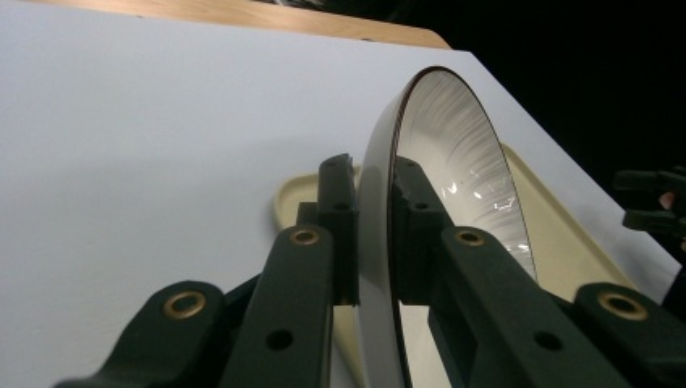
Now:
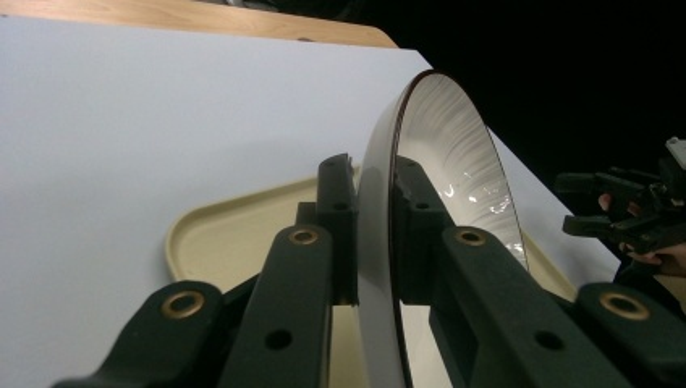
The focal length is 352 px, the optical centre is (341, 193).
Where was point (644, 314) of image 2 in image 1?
on the gripper
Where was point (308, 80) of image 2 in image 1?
[373, 76]
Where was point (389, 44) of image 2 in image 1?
[443, 46]
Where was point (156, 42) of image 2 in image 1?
[247, 39]
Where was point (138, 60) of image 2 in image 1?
[235, 54]
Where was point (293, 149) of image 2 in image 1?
[365, 136]
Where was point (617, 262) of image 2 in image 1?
[675, 264]
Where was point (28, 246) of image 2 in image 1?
[173, 197]
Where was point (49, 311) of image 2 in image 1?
[193, 247]
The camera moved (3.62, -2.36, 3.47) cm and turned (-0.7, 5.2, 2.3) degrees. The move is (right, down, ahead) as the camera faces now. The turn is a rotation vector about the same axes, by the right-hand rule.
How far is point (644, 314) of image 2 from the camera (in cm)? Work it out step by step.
Same point in image 1: it moves with the camera, so can't triangulate
Depth by eye ≈ 5.8 cm
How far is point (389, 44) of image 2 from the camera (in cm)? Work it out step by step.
Same point in image 1: (443, 46)
Lens distortion: small
With the camera's turn undone = (443, 46) rotated by (0.7, -5.2, -2.3) degrees = (404, 41)
Shift in x = 404 - 389 = 15 px
Pixels from centre = 404 - 341 = 63 px
Depth = (focal length * move right - pixels from centre * move ahead) / shift = (352 * 3.62 - 63 * 3.47) / 15 = (1274.24 - 218.61) / 15 = 1055.63 / 15 = 70.4 cm
